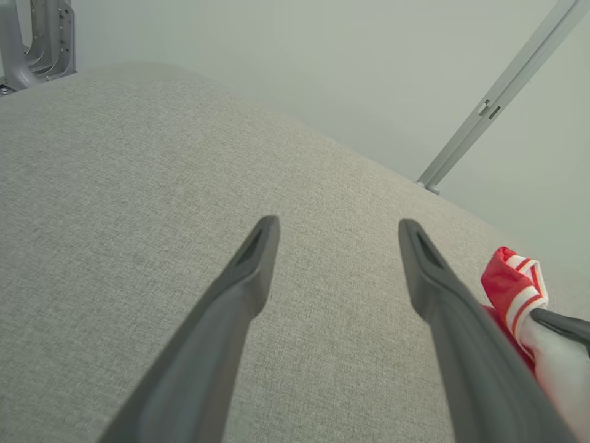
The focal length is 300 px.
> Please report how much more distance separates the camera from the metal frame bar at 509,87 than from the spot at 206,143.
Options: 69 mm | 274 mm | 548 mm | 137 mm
274 mm
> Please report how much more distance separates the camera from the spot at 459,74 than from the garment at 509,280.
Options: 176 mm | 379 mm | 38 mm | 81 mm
379 mm
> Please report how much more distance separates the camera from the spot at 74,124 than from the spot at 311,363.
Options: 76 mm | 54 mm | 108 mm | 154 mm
76 mm
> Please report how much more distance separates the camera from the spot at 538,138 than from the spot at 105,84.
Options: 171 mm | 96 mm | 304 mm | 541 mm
304 mm
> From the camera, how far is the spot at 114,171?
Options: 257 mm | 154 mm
257 mm
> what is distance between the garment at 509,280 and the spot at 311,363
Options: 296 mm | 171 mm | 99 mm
171 mm
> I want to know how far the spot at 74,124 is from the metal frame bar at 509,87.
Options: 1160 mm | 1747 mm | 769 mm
769 mm
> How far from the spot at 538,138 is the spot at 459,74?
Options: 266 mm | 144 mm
266 mm
